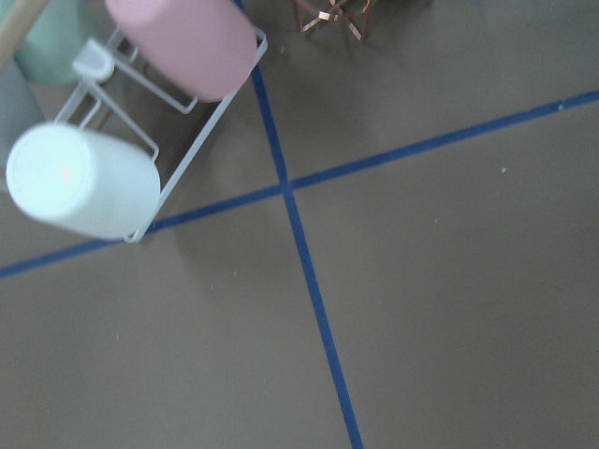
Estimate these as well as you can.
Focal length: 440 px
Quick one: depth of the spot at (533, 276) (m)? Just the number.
0.395
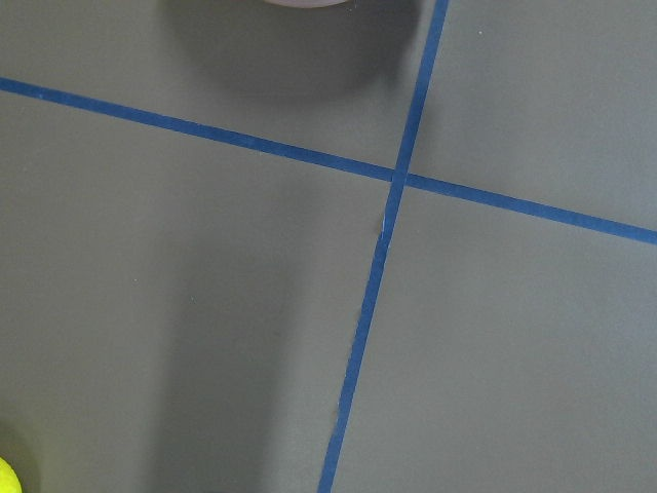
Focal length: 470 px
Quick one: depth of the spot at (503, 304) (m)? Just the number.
0.365
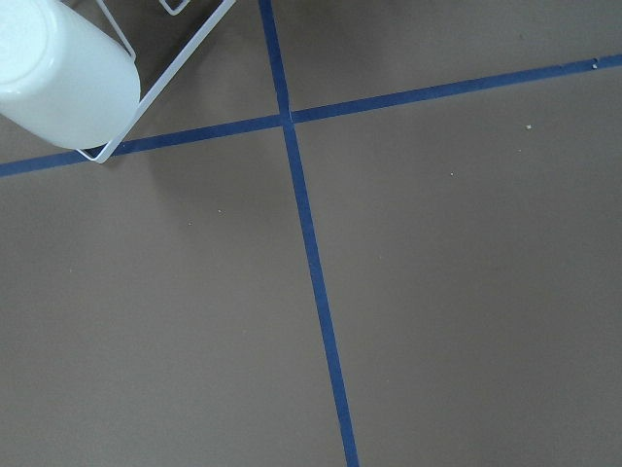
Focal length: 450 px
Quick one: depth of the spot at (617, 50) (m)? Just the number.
0.380
